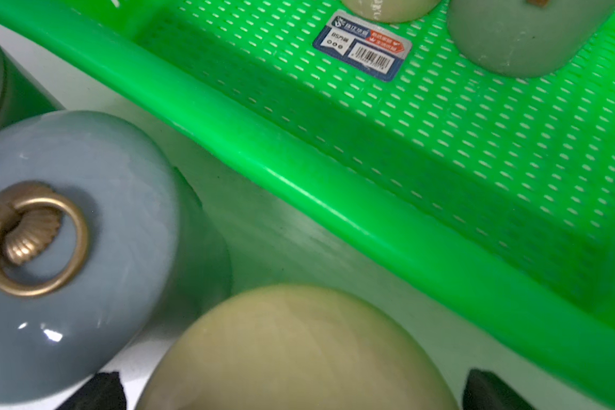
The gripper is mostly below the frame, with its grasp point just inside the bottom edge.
whats the distance to the green basket at x=276, y=178 from the gripper fingers
In centimeters, please.
Answer: around 5.2 centimetres
